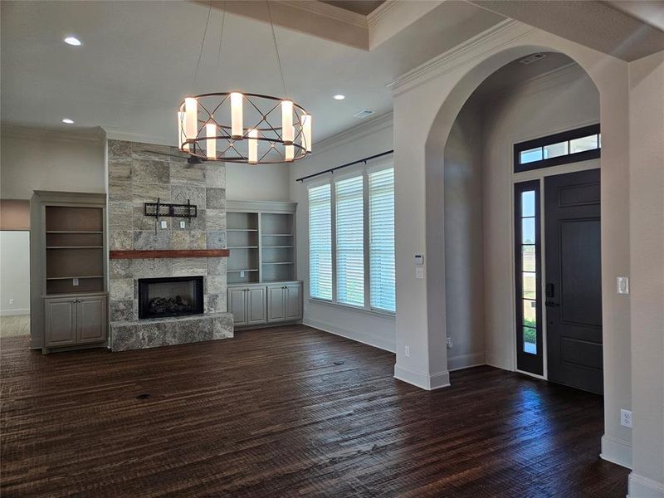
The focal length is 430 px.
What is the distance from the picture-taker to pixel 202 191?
7.69 meters

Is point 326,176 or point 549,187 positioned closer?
point 549,187

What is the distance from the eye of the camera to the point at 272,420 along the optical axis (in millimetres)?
3877

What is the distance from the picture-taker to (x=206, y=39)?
13.0 feet

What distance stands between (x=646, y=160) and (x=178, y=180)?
264 inches

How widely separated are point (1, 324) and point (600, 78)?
10876mm

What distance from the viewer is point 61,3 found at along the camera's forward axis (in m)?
3.41

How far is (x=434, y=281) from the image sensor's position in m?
4.65

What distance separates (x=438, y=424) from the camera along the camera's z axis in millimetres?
3709

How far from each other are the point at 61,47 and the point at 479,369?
18.6 feet

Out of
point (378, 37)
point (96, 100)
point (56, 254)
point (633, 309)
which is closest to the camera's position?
point (633, 309)

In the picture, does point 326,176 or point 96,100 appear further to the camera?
point 326,176

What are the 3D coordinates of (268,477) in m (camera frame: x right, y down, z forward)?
(-0.43, 1.54, 2.90)

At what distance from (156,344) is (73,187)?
3.11 metres

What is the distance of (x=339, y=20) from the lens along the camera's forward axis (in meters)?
4.03

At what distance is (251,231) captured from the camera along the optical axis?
8.77 m

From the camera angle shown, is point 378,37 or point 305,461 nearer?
point 305,461

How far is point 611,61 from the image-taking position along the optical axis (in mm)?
3021

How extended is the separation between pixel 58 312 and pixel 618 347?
714cm

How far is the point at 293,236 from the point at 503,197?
15.7 ft

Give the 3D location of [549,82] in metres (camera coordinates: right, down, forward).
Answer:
(2.36, -1.81, 4.69)

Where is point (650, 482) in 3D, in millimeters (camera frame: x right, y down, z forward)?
(1870, 1372, 2533)

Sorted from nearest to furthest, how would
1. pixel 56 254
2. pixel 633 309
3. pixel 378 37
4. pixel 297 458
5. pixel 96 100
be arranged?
pixel 633 309 → pixel 297 458 → pixel 378 37 → pixel 96 100 → pixel 56 254
